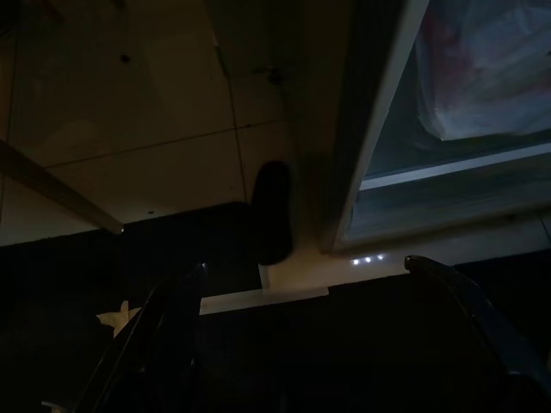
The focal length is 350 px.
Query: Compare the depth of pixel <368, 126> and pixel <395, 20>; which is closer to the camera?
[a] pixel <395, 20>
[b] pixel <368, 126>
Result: a
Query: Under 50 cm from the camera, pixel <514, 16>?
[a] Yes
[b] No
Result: a
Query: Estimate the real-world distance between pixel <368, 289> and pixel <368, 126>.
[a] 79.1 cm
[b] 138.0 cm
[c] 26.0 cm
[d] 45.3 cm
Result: d
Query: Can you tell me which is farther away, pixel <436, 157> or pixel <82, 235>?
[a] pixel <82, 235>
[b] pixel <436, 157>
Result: a
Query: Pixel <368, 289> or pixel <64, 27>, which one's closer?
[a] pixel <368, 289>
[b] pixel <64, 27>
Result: a
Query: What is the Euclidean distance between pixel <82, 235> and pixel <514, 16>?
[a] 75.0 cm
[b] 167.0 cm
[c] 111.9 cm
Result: a
